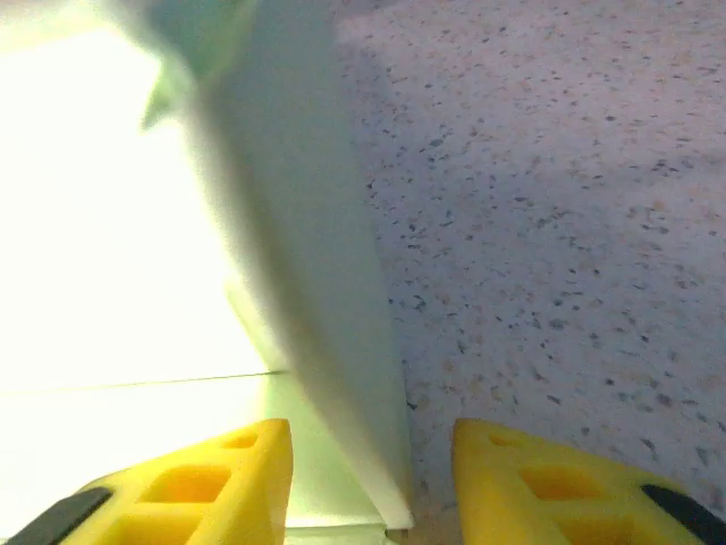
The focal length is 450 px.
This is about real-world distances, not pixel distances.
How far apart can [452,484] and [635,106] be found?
0.15m

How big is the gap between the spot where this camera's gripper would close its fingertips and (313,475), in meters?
0.02

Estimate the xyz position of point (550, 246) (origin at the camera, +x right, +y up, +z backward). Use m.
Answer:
(0.056, 0.009, -0.132)

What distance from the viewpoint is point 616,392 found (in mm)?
105

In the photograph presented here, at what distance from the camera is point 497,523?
0.06m

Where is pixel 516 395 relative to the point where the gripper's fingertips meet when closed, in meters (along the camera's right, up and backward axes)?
(0.036, 0.005, -0.016)

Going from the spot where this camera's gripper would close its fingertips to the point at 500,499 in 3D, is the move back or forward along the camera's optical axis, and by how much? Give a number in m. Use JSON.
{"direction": "back", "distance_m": 0.031}

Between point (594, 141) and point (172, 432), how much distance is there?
0.533 feet

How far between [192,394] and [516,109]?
6.02 inches

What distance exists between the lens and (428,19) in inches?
8.93

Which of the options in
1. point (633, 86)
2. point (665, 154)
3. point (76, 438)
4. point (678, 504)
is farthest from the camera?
point (633, 86)

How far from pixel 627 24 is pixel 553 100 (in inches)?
2.45

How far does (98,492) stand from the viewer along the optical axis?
0.06 m

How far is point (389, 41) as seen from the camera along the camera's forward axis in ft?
0.73

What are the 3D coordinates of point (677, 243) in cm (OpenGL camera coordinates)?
(8.9, 1.0, -12.5)

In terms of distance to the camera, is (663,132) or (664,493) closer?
(664,493)

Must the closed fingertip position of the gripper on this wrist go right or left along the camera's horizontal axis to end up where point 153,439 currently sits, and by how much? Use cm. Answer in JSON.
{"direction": "left", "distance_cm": 5.7}

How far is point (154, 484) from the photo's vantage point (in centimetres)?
6.6

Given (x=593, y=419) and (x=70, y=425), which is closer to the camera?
(x=593, y=419)

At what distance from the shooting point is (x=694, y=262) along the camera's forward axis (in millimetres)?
120

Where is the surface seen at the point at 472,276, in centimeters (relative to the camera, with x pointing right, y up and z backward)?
(3.2, 0.0, -13.1)

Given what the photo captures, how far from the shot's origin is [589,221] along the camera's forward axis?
135 millimetres

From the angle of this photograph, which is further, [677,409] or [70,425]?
[70,425]

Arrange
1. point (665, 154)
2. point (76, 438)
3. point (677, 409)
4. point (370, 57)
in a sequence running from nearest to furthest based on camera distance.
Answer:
point (677, 409), point (76, 438), point (665, 154), point (370, 57)

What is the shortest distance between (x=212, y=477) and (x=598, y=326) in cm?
9.8

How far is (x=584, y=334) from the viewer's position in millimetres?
115

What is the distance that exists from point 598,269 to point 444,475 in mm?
71
